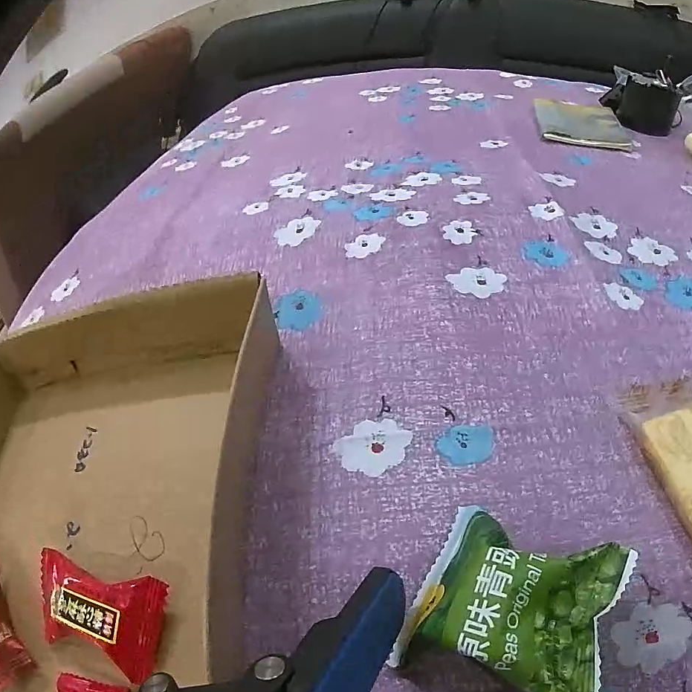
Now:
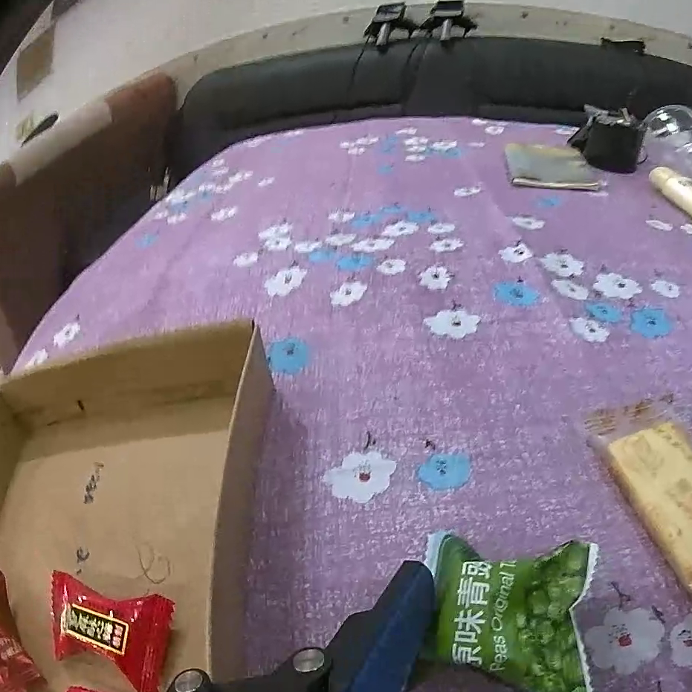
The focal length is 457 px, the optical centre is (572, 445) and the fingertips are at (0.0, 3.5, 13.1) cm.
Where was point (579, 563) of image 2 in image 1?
[613, 568]
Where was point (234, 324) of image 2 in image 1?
[239, 277]
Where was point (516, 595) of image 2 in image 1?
[539, 593]
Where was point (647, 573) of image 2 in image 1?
[678, 566]
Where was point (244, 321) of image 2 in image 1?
[250, 274]
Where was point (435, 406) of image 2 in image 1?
[457, 371]
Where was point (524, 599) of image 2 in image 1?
[547, 598]
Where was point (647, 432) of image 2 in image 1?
[683, 412]
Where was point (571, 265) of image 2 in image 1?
[604, 227]
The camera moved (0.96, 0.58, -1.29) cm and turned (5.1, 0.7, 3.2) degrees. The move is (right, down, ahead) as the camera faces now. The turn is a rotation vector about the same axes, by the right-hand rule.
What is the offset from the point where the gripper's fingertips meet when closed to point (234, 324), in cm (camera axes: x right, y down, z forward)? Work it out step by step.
Same point in image 1: (239, 277)
Lens distortion: too large to triangulate
Depth by eye ≈ 14.2 cm
Right of the camera ≈ -13.6 cm
Down from the camera ≈ -4.9 cm
Offset = (right, down, depth) - fingertips = (-13.6, -4.9, 14.2) - (0.0, 3.5, 13.1) = (-13.6, -8.4, 1.1) cm
Is that point where the fingertips would close? no
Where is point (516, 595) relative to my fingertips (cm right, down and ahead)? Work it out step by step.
Same point in image 1: (539, 593)
Lens distortion: small
Corrected for the turn = (539, 593) rotated by (-5.1, -0.7, -3.2) degrees = (542, 641)
Disparity in y = 641 - 595 = 46 px
Pixels from centre = 641 - 445 = 196 px
Depth = (focal length · move down - pixels from centre · move ahead) / disparity = (457 · 0.58 - 196 · (-1.29)) / 46 = (265.06 - (-252.84)) / 46 = 517.9 / 46 = 11.3 cm
Right of the camera ≈ -1.5 cm
Down from the camera ≈ 3.9 cm
Offset = (right, down, depth) - fingertips = (-1.5, 3.9, 11.3) - (0.0, 3.5, 13.1) = (-1.5, 0.4, -1.8) cm
Is that point where the fingertips would close? yes
